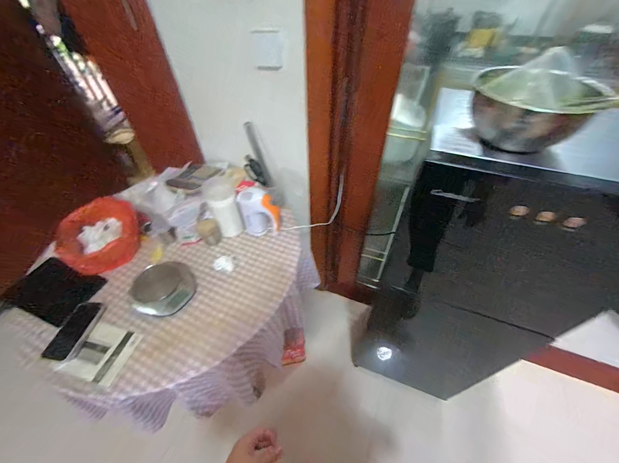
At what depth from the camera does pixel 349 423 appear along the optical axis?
114.3 cm

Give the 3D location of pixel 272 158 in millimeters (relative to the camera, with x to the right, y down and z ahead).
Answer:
(-138, -274, 991)

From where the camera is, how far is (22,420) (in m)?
0.969

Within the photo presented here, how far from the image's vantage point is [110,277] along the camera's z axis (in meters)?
0.821

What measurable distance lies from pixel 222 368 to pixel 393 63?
934mm

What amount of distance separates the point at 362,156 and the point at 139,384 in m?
0.938

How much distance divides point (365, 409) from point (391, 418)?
0.112 metres

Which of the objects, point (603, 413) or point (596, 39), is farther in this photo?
point (596, 39)

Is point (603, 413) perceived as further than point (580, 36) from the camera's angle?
No

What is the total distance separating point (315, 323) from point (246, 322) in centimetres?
71.3

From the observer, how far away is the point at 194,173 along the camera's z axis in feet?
3.425

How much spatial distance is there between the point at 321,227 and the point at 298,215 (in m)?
0.159

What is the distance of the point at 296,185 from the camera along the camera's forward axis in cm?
107.0

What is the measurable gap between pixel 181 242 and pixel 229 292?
0.849ft

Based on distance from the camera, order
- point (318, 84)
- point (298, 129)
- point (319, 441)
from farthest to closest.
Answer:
point (319, 441) > point (298, 129) > point (318, 84)

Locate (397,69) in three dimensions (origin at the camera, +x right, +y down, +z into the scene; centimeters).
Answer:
(24.8, -45.5, 74.3)

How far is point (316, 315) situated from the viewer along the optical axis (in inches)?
54.53

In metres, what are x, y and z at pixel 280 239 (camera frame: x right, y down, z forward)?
(-0.100, 0.028, 0.911)

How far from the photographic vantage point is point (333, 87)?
2.586 feet

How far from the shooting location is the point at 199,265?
2.755 feet

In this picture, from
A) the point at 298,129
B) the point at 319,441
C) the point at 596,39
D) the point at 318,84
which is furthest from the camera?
the point at 596,39

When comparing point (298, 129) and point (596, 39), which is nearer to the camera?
point (298, 129)

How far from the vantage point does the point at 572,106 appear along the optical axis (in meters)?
0.401
